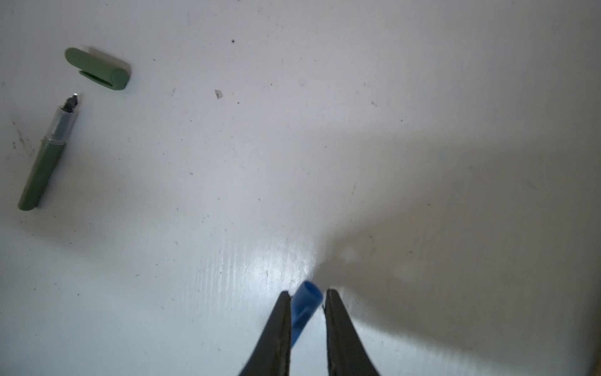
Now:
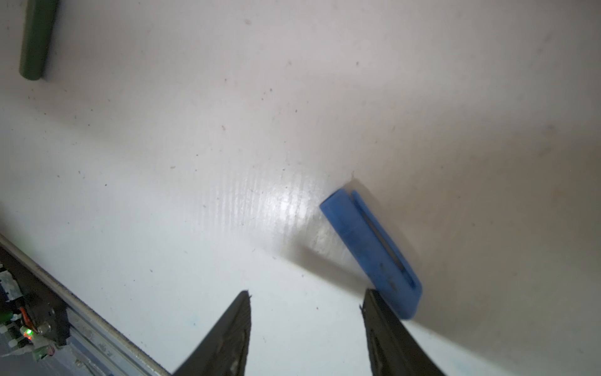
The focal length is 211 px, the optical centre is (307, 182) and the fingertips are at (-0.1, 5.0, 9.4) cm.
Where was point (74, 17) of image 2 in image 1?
[71, 165]
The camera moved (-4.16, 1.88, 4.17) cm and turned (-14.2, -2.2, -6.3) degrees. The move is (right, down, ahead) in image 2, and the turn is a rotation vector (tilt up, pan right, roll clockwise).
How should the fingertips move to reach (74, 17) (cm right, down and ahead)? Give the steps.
Same point in image 1: (71, 165)
Lens distortion: small, but non-square pixels can throw off triangulation
Depth by eye ≈ 13.3 cm
Right of the camera ≈ -14.8 cm
Down from the camera ≈ -9.7 cm
Offset = (right, down, depth) - fingertips = (-14.8, -9.7, 13.3) - (-0.1, 5.0, 9.4) = (-14.7, -14.7, 3.9) cm
Would the fingertips close on that exact spot? no
